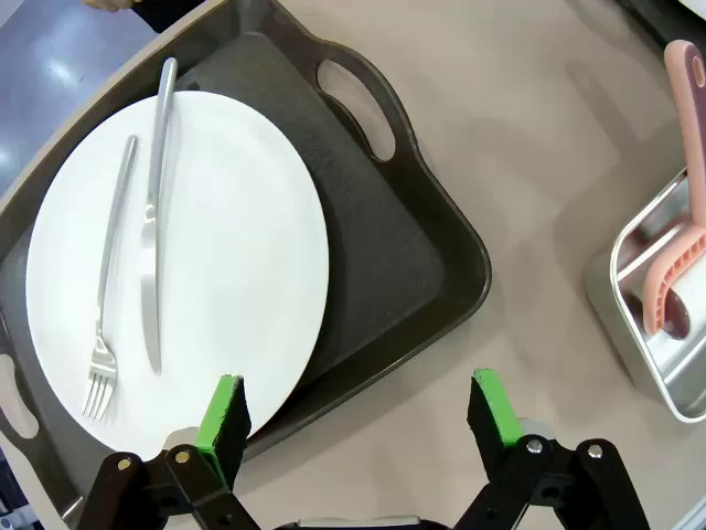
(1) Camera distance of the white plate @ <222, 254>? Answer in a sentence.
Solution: The white plate @ <222, 254> is at a depth of 9.6 in.
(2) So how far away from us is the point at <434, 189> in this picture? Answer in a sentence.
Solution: From the viewpoint of this photo, the point at <434, 189> is 8.6 in away.
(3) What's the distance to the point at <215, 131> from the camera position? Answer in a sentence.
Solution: The distance from the camera to the point at <215, 131> is 9.6 in.
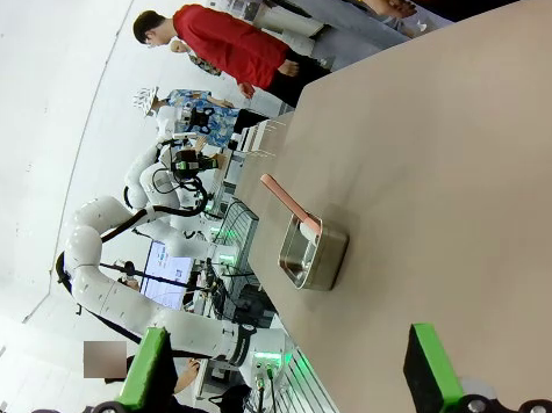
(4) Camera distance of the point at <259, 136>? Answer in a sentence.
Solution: The point at <259, 136> is at a depth of 95.9 in.
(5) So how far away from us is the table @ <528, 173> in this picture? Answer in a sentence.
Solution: From the viewpoint of this photo, the table @ <528, 173> is 14.2 in away.
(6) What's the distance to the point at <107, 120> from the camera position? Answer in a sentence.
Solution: The distance from the camera to the point at <107, 120> is 176.6 in.
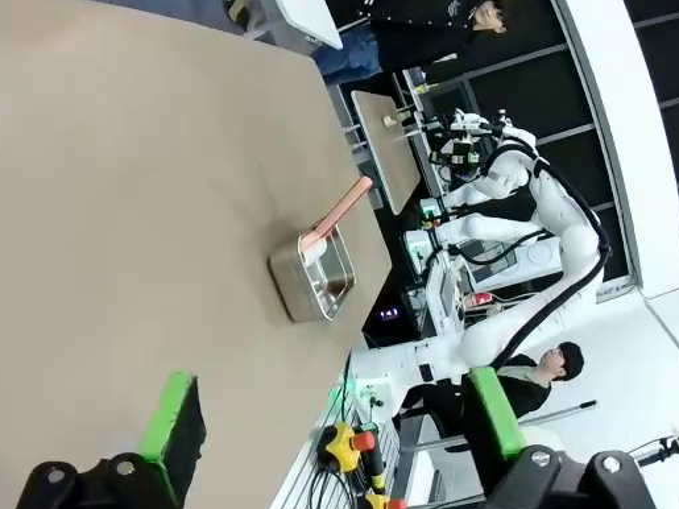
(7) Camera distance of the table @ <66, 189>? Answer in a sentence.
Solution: The table @ <66, 189> is at a depth of 14.0 in.
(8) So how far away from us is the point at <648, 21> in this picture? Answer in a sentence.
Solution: From the viewpoint of this photo, the point at <648, 21> is 143.7 in away.
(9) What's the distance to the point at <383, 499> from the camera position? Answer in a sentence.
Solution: The distance from the camera to the point at <383, 499> is 39.7 in.
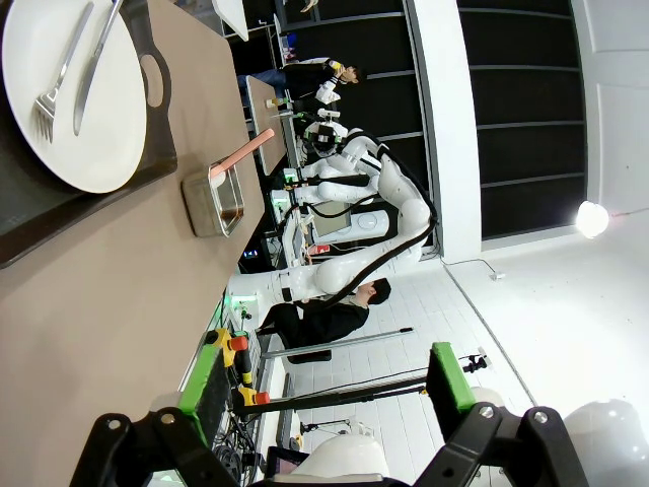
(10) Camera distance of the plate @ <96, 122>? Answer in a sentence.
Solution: The plate @ <96, 122> is at a depth of 12.9 in.
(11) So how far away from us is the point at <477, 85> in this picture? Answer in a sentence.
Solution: From the viewpoint of this photo, the point at <477, 85> is 168.7 in away.
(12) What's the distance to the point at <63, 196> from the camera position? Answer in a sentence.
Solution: The distance from the camera to the point at <63, 196> is 11.0 in.
